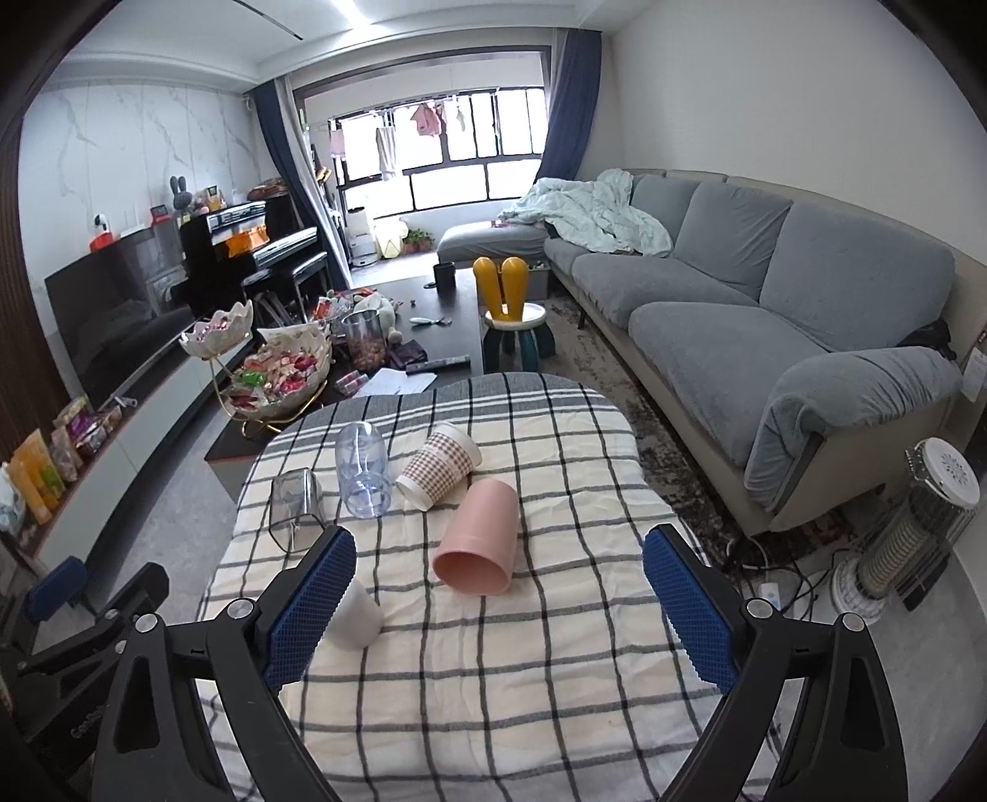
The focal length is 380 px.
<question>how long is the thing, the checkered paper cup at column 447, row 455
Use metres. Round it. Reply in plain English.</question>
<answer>My estimate is 0.10 m.</answer>
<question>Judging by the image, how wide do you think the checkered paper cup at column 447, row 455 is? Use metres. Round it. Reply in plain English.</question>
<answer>About 0.06 m.</answer>
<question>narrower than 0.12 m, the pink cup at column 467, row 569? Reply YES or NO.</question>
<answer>YES</answer>
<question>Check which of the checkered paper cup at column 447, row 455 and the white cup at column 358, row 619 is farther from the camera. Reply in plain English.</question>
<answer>The checkered paper cup is farther.</answer>
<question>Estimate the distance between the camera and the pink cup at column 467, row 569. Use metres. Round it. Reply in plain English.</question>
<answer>Approximately 0.36 m.</answer>
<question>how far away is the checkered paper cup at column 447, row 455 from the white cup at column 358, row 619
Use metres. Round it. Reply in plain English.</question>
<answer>I get 0.21 m.</answer>
